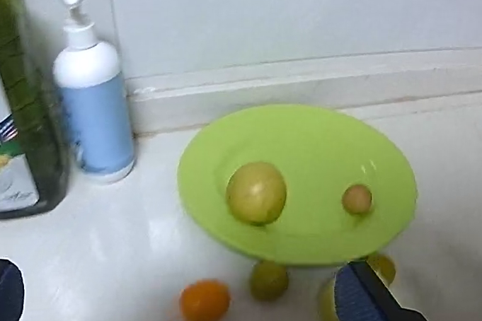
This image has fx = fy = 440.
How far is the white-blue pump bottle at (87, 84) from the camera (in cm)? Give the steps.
Physical size ~ 5.4 cm
Edge pixels: (60, 90), (122, 78)
Size in the image = sqrt((122 - 60)**2 + (90 - 78)**2) = 63 px
Distance = focal length * physical size / size in the image = 440 * 5.4 / 63 = 37.7 cm
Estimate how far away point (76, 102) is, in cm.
36.0
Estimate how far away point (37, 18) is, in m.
0.402
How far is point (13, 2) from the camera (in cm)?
30.2
